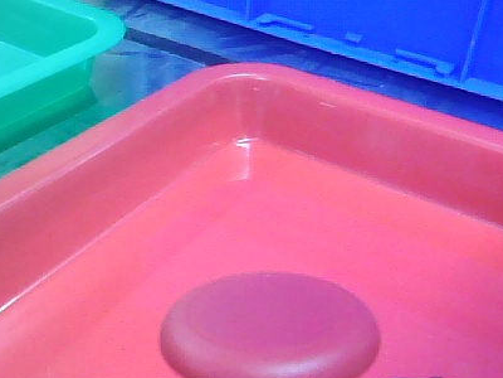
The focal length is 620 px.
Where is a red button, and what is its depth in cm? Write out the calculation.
Position in the image: (270, 342)
Opposite edges: (161, 342), (379, 342)
Apparent span = 379 − 161 = 218 px
Actual span ≈ 3.6 cm
Depth = focal length × actual span ÷ apparent span = 620 × 3.6 ÷ 218 = 10.2 cm
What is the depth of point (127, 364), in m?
0.192
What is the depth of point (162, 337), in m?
0.107
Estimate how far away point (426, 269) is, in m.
0.228
